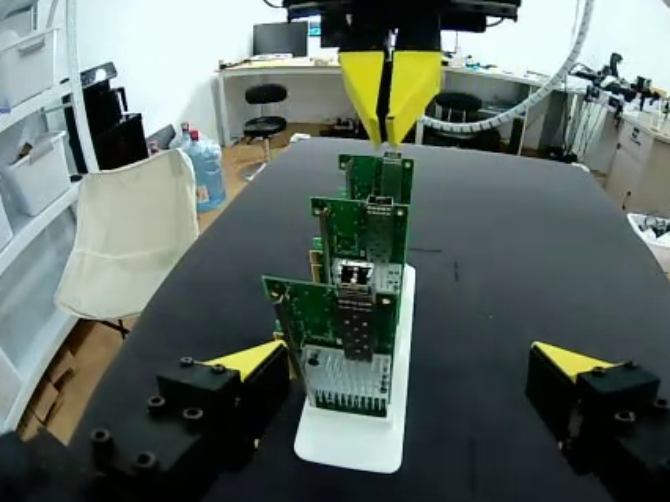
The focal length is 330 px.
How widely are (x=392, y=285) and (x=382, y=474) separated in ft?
0.47

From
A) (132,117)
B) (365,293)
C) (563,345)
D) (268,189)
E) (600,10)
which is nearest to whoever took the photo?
(365,293)

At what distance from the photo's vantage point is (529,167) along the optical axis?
0.59m

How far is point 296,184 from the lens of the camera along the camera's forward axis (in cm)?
55.9

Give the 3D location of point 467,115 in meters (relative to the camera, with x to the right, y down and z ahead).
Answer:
(0.954, -1.005, 2.156)

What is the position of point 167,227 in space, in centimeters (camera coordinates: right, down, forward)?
(-61.2, -7.2, 108.7)

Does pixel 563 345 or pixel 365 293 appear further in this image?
pixel 563 345

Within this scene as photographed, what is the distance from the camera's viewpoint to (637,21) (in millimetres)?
1429

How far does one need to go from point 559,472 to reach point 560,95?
9.616 ft

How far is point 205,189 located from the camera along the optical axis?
1921mm

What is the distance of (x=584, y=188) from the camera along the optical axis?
1.692ft

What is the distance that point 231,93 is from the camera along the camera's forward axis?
2.70 meters

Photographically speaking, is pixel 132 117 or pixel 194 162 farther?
pixel 194 162

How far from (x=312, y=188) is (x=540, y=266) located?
0.37m

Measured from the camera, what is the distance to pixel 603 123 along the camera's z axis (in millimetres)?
1640

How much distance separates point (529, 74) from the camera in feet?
6.71

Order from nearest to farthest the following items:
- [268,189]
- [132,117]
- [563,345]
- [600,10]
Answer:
[563,345] < [268,189] < [132,117] < [600,10]

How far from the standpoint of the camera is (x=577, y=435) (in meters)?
0.05

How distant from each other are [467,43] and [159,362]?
9.941 feet

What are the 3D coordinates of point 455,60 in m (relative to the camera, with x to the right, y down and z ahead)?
(0.881, -1.493, 2.151)

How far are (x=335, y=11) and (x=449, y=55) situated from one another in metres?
2.67

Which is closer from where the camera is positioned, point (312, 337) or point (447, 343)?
point (312, 337)

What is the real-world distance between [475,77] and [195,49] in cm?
230.2
